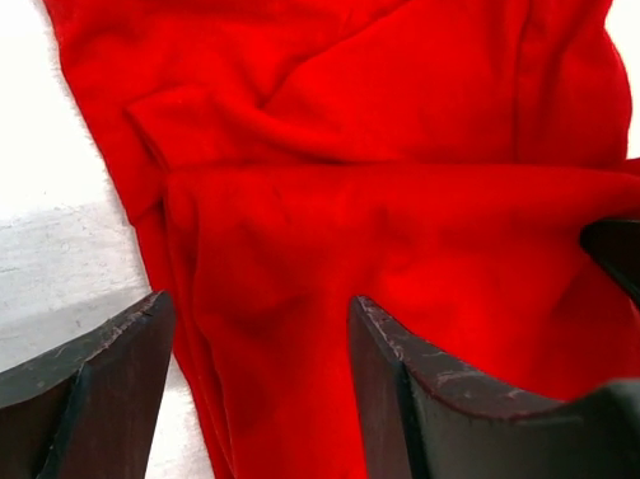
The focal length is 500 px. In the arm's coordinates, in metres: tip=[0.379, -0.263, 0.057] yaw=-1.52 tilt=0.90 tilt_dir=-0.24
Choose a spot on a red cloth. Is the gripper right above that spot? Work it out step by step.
Red cloth: at (387, 195)
Where the gripper would land: (244, 299)
Gap right in the image ≈ 0.046 m
Gap up in the image ≈ 0.034 m
Image right, in the arm's axes = (cos(yaw), sin(yaw)) = (cos(-1.52), sin(-1.52)) = (0.051, -0.999)
Image up, in the arm's axes = (-sin(yaw), cos(yaw)) = (0.999, 0.051)
Move = gap right × image right + gap up × image up = 0.046 × (0.051, -0.999) + 0.034 × (0.999, 0.051) = (0.036, -0.044) m
New position = tip + move = (0.379, -0.263) + (0.036, -0.044) = (0.415, -0.307) m
Distance to move = √(0.036² + (-0.044)²) = 0.057 m
Lined up (within 0.02 m)? 0.057 ≥ 0.02, so no
